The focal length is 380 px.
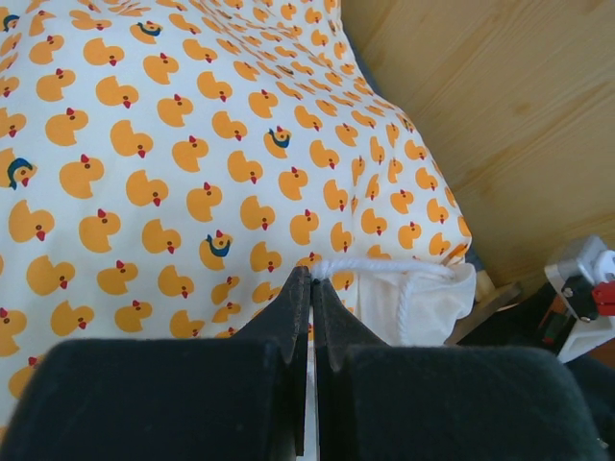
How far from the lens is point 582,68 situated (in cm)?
25.2

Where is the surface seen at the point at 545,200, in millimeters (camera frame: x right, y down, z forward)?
(183, -27, 294)

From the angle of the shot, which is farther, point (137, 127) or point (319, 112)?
point (319, 112)

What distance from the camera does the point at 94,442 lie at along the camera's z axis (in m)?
0.029

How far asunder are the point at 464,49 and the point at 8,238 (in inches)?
13.41

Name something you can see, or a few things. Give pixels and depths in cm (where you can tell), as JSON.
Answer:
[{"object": "white tie string", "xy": [394, 264]}, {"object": "cushion", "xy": [193, 144], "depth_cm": 16.3}]

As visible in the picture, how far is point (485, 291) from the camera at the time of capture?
0.337 meters

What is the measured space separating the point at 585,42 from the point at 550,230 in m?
0.135

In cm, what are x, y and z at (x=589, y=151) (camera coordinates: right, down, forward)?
(19.5, -5.8, 26.1)

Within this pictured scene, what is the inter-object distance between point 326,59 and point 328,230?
21.5 centimetres

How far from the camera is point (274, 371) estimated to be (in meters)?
0.036

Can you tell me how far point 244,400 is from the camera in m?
0.032

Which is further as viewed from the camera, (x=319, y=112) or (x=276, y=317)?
(x=319, y=112)

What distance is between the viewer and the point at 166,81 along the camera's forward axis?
169 mm

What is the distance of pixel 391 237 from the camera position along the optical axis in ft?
0.726

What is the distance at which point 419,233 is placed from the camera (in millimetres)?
229

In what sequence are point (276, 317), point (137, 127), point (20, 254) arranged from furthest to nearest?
point (137, 127), point (20, 254), point (276, 317)

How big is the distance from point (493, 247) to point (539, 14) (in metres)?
0.186
